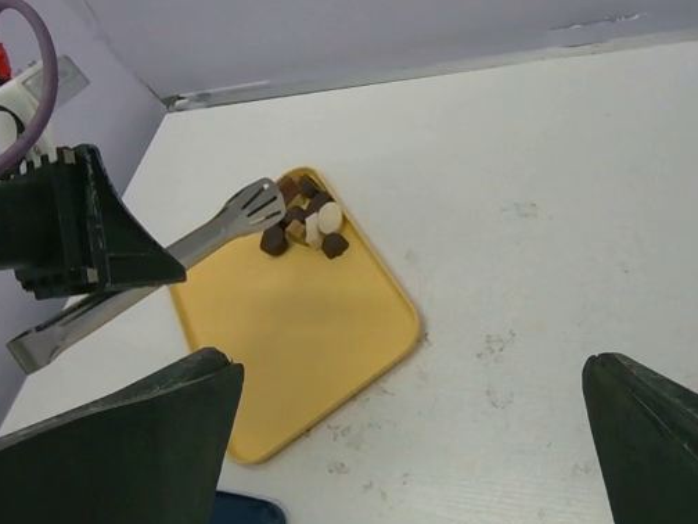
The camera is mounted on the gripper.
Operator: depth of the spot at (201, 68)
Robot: ~92.7 centimetres.
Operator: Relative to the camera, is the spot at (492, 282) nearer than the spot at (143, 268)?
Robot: No.
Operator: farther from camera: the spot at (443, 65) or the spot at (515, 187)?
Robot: The spot at (443, 65).
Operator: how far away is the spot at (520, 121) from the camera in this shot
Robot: ~63.4 centimetres.
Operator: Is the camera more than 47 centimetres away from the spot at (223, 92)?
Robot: Yes.
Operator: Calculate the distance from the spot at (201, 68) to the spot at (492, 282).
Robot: ~59.9 centimetres.
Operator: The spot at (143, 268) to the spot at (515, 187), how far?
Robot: ~35.0 centimetres.
